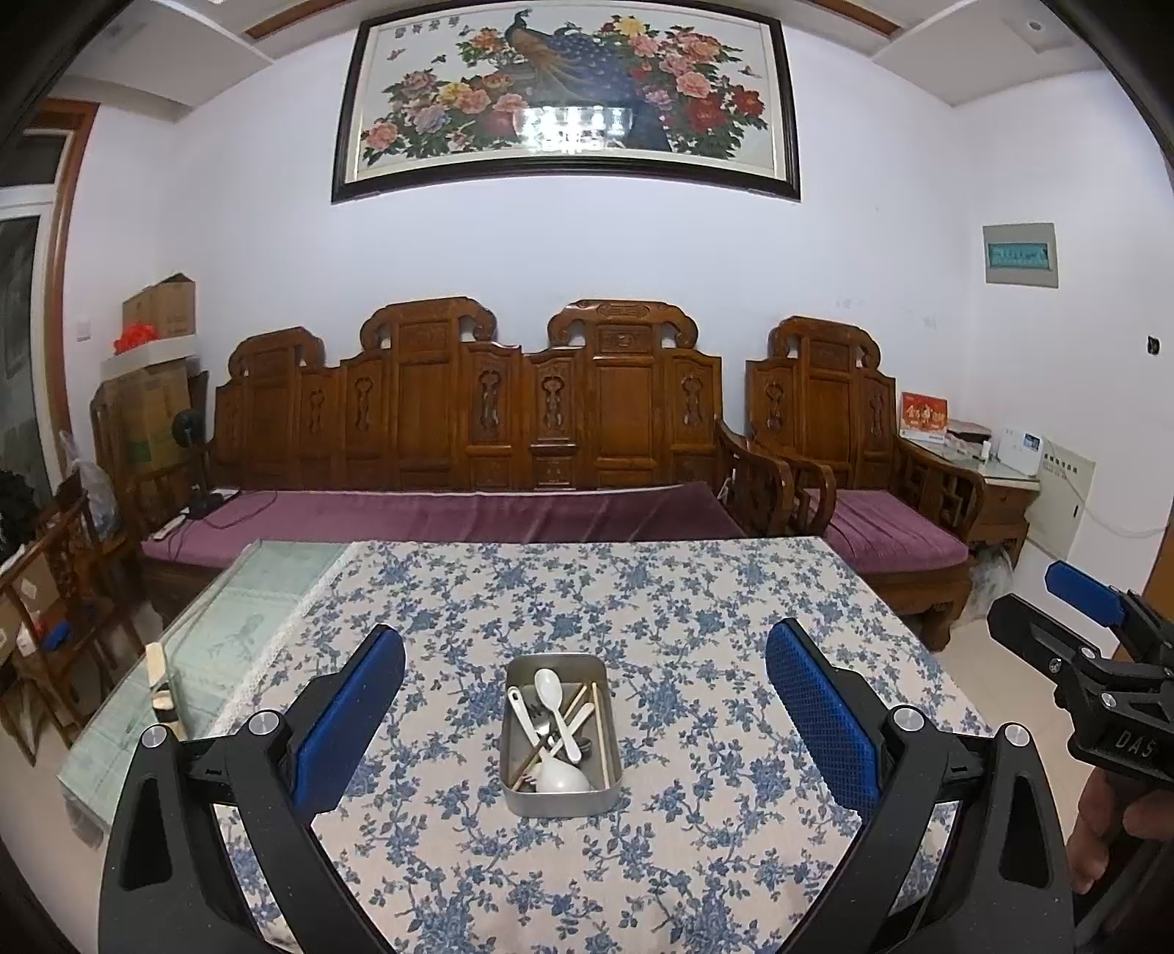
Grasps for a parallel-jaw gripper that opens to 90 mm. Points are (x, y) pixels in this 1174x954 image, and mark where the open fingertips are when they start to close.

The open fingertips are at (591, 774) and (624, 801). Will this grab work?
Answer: No

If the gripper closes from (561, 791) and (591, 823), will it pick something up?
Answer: Yes

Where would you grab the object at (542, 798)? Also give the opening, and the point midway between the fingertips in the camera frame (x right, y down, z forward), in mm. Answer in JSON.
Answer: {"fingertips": [[541, 788], [584, 827]], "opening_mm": 65, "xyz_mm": [-24, 304, 371]}

